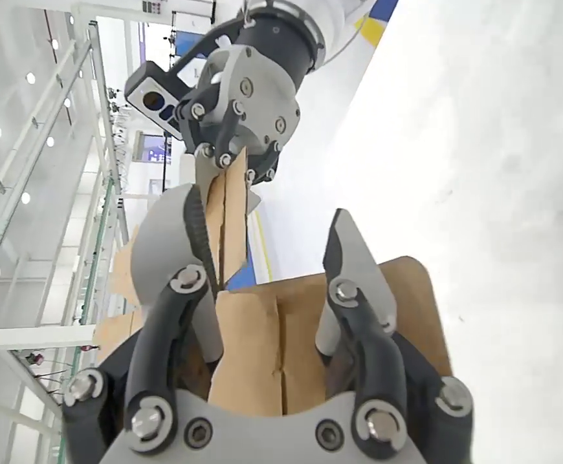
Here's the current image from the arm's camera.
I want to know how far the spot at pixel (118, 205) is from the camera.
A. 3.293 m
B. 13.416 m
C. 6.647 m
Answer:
C.
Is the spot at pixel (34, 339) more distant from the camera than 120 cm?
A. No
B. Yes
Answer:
B.
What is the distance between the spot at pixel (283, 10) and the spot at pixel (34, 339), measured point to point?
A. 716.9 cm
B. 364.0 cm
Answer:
B.
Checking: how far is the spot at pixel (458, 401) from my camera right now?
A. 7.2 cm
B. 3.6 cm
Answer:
A.
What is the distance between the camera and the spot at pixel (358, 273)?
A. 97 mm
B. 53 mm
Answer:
A.
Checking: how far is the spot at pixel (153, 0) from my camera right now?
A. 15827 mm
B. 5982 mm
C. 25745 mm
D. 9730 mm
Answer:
B.
